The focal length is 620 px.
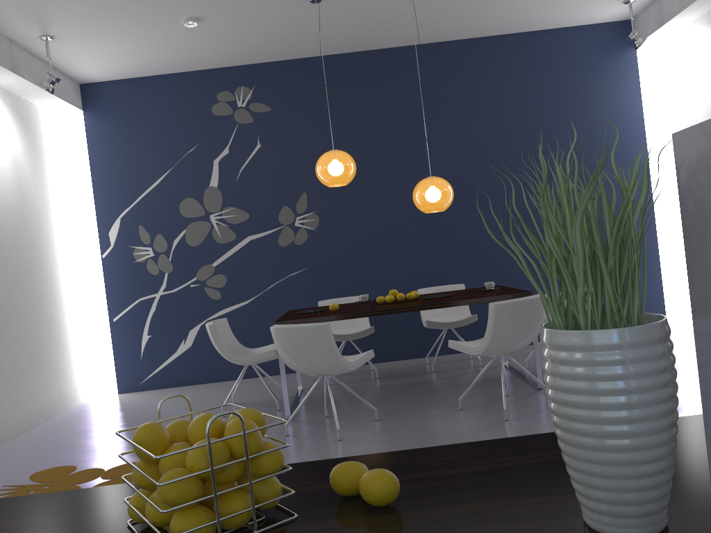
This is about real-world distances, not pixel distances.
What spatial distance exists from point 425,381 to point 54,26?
453cm

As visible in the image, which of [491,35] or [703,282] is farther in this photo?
[491,35]

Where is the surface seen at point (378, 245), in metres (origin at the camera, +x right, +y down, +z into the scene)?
(0.25, -0.24, 6.92)

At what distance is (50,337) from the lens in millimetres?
6162

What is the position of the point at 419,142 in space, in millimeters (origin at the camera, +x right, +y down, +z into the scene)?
(720, -1390, 6907)

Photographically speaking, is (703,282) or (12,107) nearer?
(703,282)

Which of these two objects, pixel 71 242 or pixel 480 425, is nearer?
pixel 480 425

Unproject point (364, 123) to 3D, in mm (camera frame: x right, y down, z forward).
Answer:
(97, -1606, 6897)

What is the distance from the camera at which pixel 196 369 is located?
6.92 metres

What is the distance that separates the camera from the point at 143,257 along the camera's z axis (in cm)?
691

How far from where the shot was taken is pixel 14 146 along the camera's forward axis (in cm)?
591

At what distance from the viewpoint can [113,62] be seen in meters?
6.32

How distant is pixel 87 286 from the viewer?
23.5 ft

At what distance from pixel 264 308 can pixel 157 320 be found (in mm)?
1208

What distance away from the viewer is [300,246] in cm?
691

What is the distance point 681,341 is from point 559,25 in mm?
3620

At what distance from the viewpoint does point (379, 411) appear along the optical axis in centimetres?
478

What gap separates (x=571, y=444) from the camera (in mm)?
720

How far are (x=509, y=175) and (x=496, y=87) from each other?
1.01 metres

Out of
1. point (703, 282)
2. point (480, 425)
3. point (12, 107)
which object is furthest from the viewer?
point (12, 107)

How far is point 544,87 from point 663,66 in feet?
4.53

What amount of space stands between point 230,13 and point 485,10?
8.22ft

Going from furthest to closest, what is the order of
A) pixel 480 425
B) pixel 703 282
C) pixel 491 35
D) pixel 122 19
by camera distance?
pixel 491 35 > pixel 122 19 > pixel 480 425 > pixel 703 282
